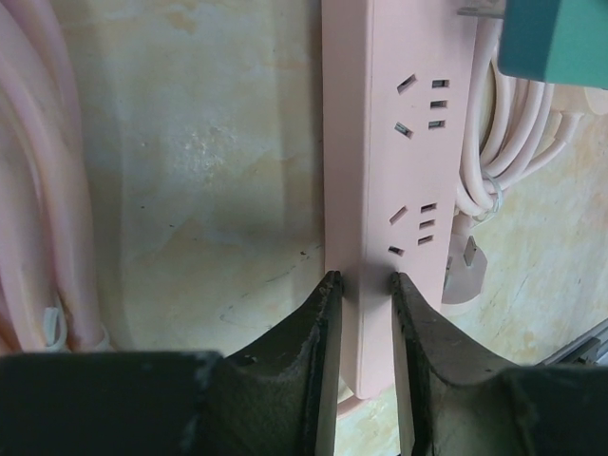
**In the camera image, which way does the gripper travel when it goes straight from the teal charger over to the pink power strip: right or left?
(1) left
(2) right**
1

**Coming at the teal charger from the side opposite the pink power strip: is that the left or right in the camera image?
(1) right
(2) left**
1

